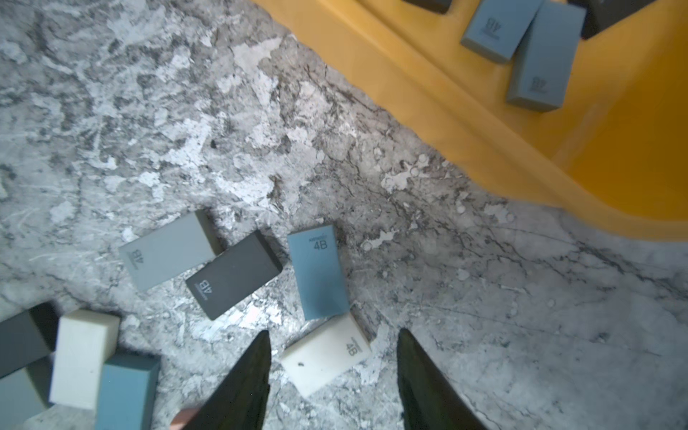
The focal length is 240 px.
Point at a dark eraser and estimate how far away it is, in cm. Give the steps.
Pixel: (247, 264)
Edge pixels: (197, 300), (271, 249)
Size in the image = √((271 − 197)² + (300 − 249)²) = 90 px
Actual size ≈ 4.6 cm
Distance = focal length × actual size / size in the image = 240 × 4.6 / 90 = 12.3 cm
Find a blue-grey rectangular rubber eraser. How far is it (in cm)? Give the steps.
Pixel: (314, 253)
Edge pixels: (309, 229), (327, 316)
Size in the image = √((327 − 309)² + (316 − 229)²) = 89 px
Actual size ≈ 4.5 cm
Distance = focal length × actual size / size in the image = 240 × 4.5 / 89 = 12.1 cm
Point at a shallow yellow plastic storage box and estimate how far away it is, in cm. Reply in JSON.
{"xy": [596, 157], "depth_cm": 12.1}
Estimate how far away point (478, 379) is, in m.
0.142
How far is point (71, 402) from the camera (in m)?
0.130
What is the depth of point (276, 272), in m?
0.127
